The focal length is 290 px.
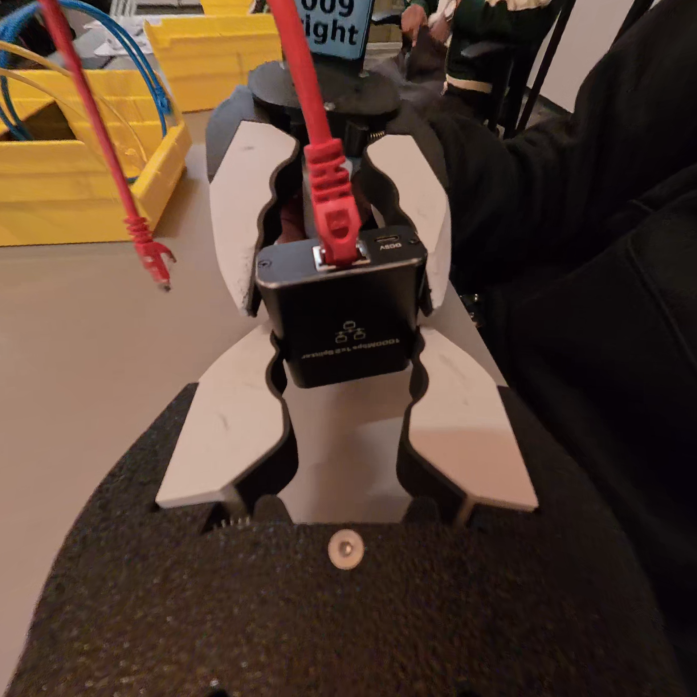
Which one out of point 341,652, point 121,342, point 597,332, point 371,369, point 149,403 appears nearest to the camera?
point 341,652

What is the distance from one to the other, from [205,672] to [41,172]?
0.392 m

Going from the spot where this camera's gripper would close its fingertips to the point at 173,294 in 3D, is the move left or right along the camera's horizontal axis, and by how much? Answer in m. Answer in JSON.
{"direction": "left", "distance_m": 0.171}

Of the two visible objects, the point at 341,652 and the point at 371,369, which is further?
the point at 371,369

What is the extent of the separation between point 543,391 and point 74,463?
347 millimetres

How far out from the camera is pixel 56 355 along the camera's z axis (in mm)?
245

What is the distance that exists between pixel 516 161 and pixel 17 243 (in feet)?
1.709

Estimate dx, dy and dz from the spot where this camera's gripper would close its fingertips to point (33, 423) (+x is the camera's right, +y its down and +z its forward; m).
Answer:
(-0.227, 0.065, 0.068)

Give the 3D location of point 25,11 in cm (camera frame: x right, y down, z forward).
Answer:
(-31.4, -32.7, 28.4)

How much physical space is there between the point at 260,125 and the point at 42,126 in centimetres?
43.6

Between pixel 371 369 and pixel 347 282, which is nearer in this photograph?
pixel 347 282

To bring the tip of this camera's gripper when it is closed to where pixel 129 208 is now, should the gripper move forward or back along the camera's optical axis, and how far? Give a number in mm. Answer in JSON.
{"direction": "back", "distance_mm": 36}

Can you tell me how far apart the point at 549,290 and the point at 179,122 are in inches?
19.66

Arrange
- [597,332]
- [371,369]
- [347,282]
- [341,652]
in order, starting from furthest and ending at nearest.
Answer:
[597,332] > [371,369] > [347,282] > [341,652]

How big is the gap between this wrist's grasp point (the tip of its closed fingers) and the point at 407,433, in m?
0.078

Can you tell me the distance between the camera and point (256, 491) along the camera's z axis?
0.219ft

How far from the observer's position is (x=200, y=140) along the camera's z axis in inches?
19.62

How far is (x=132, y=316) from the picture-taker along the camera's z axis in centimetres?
27.0

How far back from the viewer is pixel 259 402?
83 mm

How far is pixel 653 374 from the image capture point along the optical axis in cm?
16.8

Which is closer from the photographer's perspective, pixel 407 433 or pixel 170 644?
pixel 170 644

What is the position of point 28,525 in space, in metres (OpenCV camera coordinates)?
(-0.192, 0.106, 0.175)

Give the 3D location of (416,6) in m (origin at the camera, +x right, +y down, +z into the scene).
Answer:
(0.240, -1.212, 1.037)

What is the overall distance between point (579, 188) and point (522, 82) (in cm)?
105.0

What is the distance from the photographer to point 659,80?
20.7 centimetres

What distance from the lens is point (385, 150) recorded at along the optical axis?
131 mm

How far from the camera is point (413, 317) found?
107 millimetres
